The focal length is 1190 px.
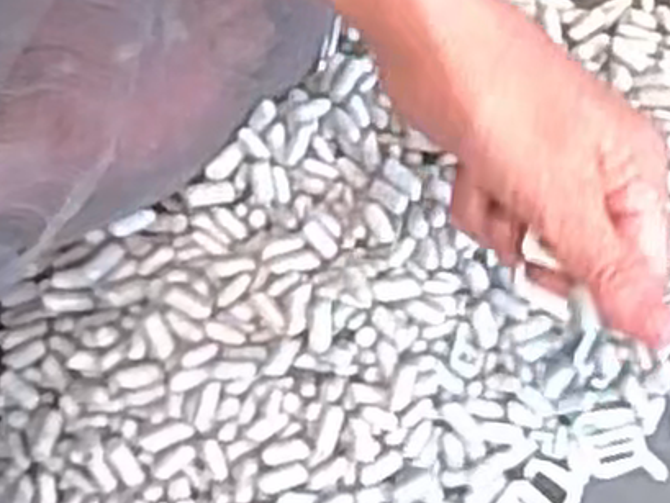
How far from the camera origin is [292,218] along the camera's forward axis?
1.627 feet

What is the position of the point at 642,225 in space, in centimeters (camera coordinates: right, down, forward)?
(9.2, -0.8, 34.8)

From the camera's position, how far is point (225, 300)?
0.484 m

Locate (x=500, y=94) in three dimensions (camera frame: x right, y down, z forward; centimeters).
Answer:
(4.6, -4.4, 33.0)

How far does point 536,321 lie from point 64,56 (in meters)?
0.203

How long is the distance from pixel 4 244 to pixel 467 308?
0.171 metres

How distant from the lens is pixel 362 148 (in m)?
0.496

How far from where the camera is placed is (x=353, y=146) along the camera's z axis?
0.496 m

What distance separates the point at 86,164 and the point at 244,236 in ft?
0.262

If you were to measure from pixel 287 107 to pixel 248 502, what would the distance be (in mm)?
158

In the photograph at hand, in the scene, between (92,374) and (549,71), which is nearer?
(549,71)

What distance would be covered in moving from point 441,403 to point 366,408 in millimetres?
32

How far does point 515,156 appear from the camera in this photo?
0.331m

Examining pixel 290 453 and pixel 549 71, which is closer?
pixel 549 71

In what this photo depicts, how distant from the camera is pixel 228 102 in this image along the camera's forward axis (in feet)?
1.594

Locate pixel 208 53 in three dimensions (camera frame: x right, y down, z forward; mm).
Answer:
(-50, -80, 485)

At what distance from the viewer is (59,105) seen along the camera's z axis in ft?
1.393

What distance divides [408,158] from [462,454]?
123 mm

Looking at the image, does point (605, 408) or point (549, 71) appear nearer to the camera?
point (549, 71)

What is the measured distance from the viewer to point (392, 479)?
47.8cm

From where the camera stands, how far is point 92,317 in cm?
50.1
